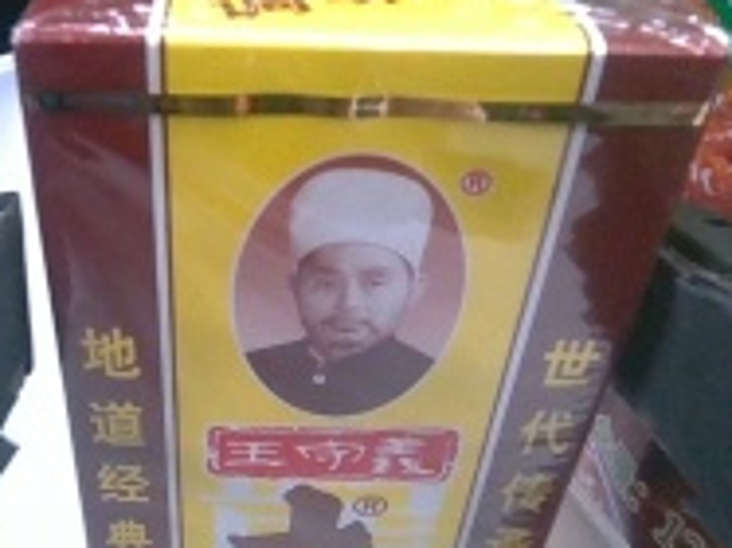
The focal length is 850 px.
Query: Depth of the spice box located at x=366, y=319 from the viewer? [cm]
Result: Roughly 7.6 centimeters.
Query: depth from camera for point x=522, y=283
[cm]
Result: Somewhere near 7.5 centimeters.
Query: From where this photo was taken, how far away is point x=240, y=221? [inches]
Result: Approximately 2.7 inches.
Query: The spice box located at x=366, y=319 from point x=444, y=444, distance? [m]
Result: It comes to 0.019 meters.
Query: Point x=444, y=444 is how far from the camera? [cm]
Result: Around 8.7 centimeters.
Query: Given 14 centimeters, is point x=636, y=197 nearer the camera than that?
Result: Yes.
